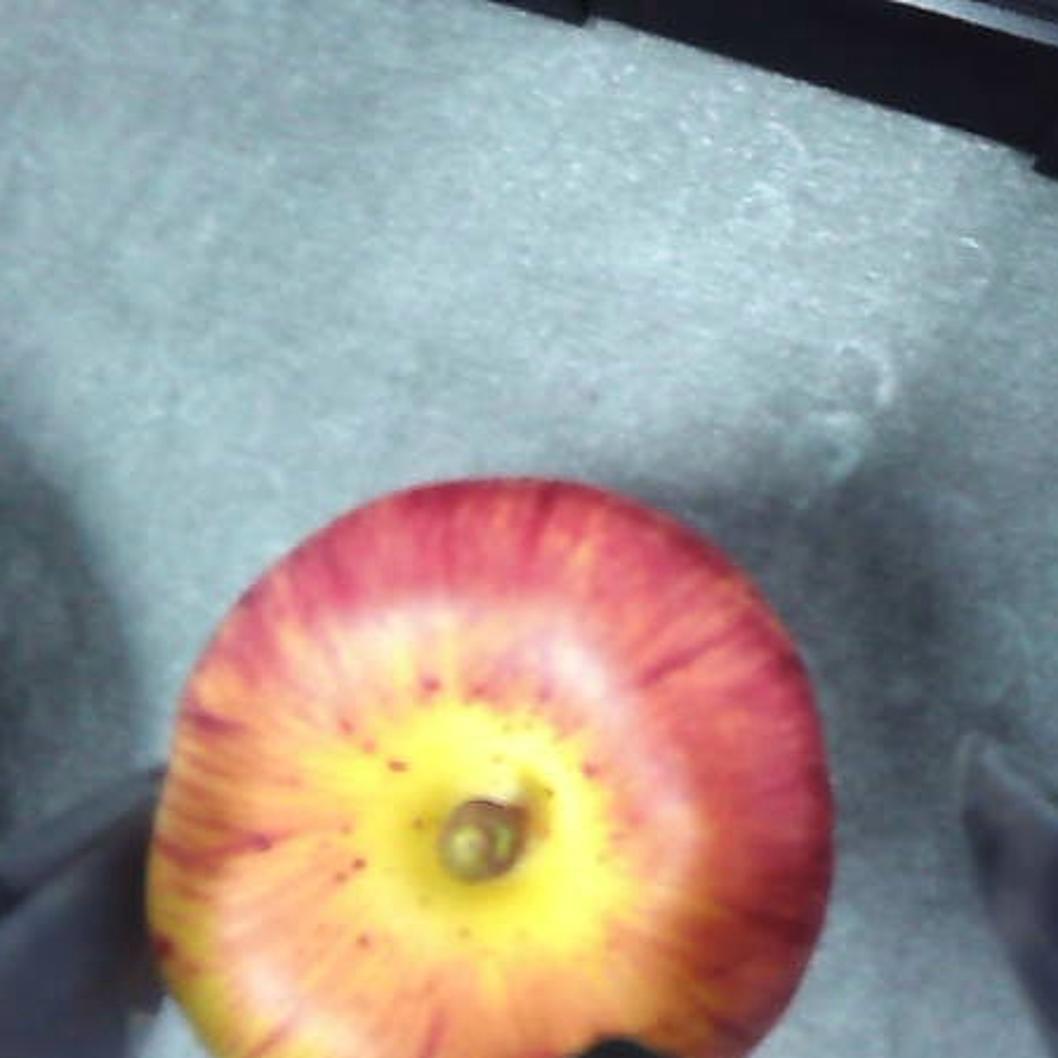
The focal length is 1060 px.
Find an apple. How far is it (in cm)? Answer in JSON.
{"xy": [491, 814], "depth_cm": 9.4}
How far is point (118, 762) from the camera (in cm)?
16.3
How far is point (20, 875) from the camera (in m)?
0.09
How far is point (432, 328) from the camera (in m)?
0.17
